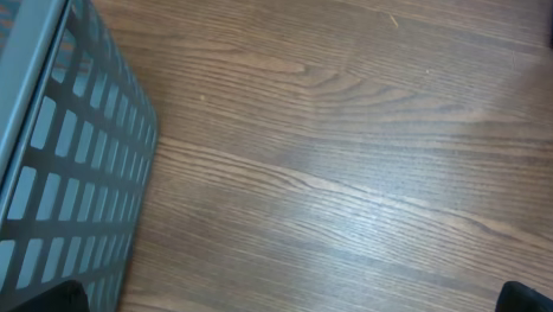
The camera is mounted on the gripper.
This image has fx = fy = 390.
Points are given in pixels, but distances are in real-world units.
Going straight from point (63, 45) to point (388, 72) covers 33.9cm.
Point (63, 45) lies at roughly 21.7cm from the camera.
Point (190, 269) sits 40.6cm from the camera.
